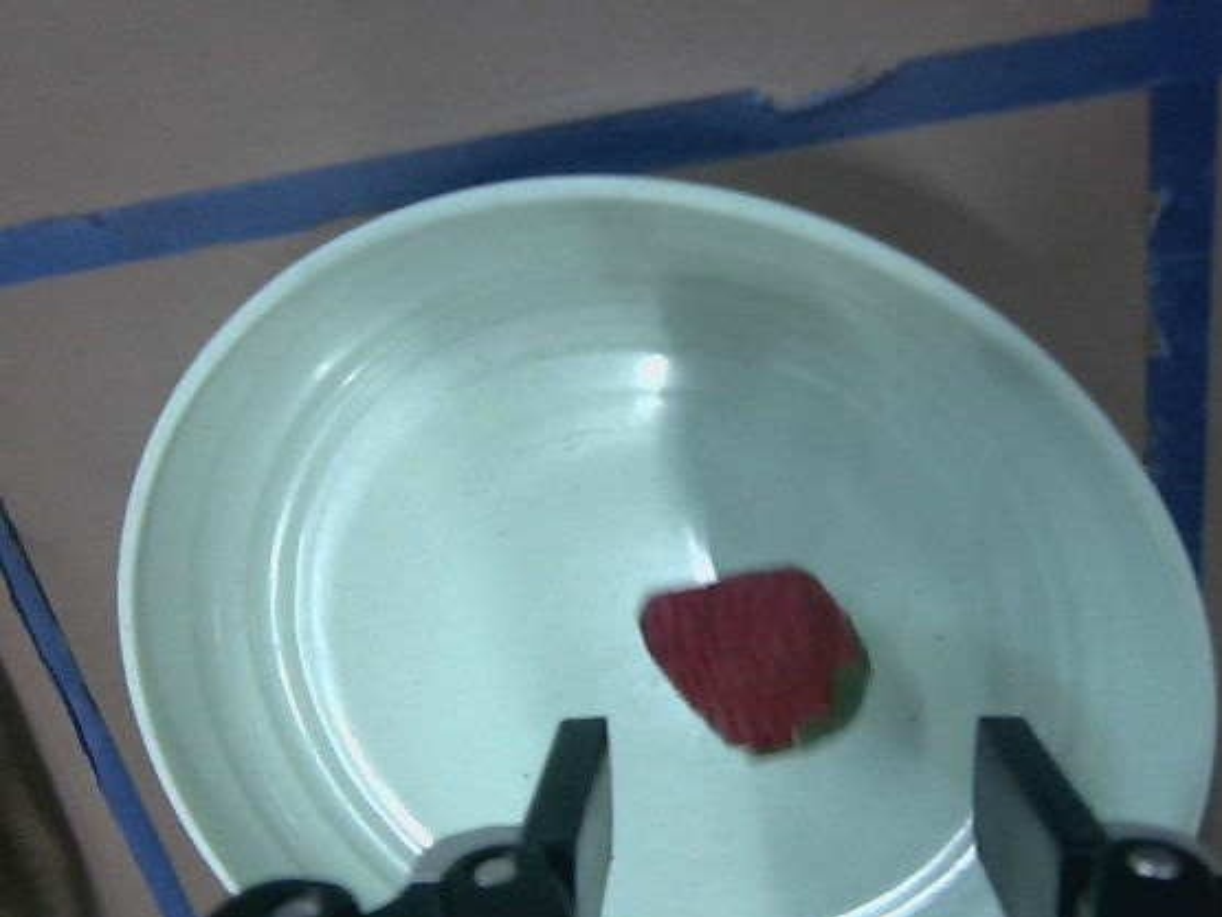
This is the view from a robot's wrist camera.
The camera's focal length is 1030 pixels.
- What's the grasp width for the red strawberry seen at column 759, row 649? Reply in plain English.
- The red strawberry seen at column 759, row 649 is roughly 3.3 centimetres across.
